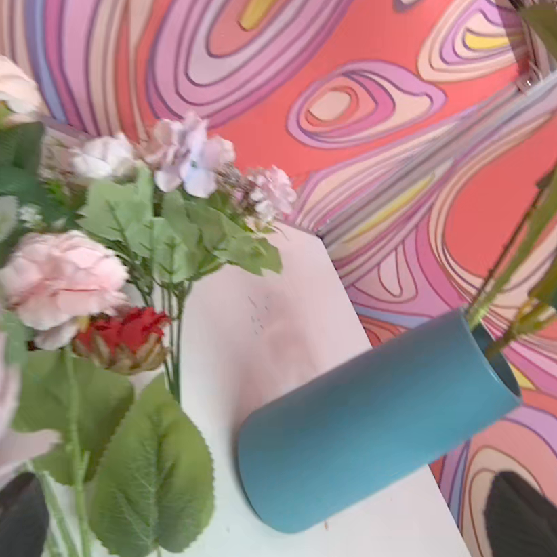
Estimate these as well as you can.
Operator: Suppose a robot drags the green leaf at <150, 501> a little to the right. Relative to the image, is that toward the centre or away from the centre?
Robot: toward the centre
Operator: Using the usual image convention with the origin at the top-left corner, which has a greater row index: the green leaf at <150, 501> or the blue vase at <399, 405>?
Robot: the green leaf
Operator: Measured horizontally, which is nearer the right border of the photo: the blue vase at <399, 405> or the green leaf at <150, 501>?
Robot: the blue vase
